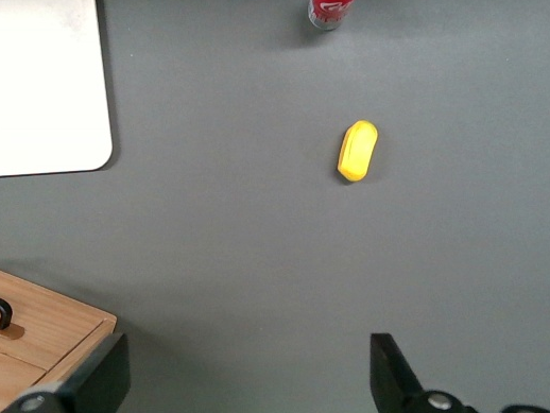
1. I want to know how far the spot at pixel column 368, row 382 is from the camera. I need it in mm. Leave out the unit.
635
2. the depth at the spot at pixel column 450, row 113, in mm? Leave out the unit.
580
3. At what distance from the camera does the spot at pixel column 260, row 269 appear, in mm? Leave out the unit.
613
4. From this vantage point, how far off is the spot at pixel column 358, row 88, in mm? Leave out the unit.
574
